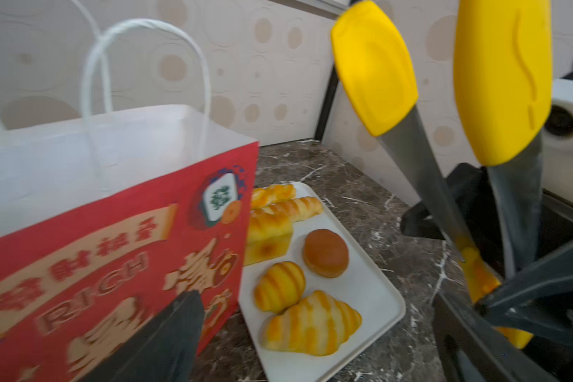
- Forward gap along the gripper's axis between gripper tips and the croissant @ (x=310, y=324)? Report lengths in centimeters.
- 14.6 centimeters
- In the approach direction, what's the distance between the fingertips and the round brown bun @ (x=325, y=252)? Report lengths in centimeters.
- 27.1 centimeters
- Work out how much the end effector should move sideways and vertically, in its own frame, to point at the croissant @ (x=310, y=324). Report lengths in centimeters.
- left 0.9 centimeters, down 25.2 centimeters
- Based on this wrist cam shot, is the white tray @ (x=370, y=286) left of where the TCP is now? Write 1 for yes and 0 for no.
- 0
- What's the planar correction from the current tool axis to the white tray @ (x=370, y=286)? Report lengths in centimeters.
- right 10.4 centimeters, down 31.8 centimeters
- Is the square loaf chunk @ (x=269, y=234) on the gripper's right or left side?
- left
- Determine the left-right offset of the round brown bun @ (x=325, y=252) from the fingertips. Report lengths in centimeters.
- right 1.6 centimeters
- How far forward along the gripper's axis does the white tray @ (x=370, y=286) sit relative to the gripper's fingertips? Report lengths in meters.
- 0.255 meters
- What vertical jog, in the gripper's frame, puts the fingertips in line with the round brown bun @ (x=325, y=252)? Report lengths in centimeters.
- down 25.2 centimeters
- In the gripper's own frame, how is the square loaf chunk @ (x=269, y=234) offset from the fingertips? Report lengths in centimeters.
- left 8.2 centimeters, down 20.3 centimeters, forward 26.3 centimeters
